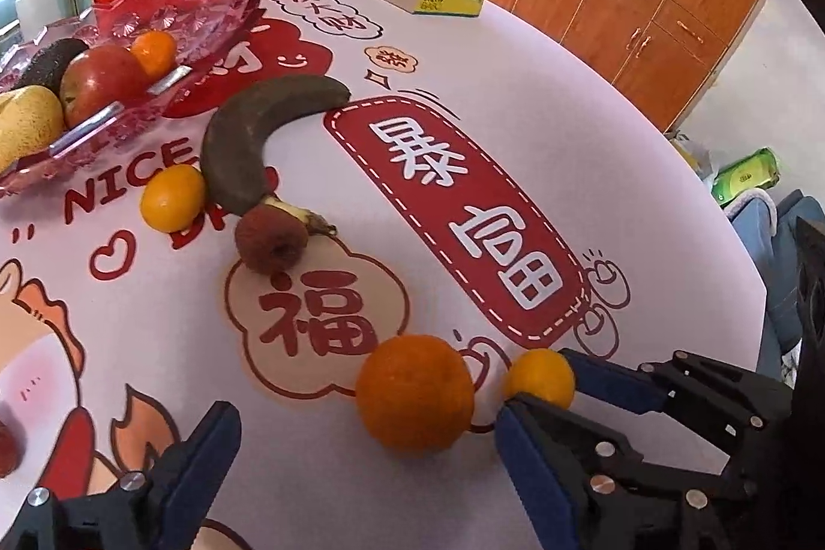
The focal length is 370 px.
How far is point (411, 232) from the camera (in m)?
0.193
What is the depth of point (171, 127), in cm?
20.3
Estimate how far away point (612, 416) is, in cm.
16.6
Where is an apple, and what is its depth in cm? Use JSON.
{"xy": [100, 77], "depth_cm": 14.1}
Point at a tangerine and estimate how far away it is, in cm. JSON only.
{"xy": [413, 385], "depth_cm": 11.6}
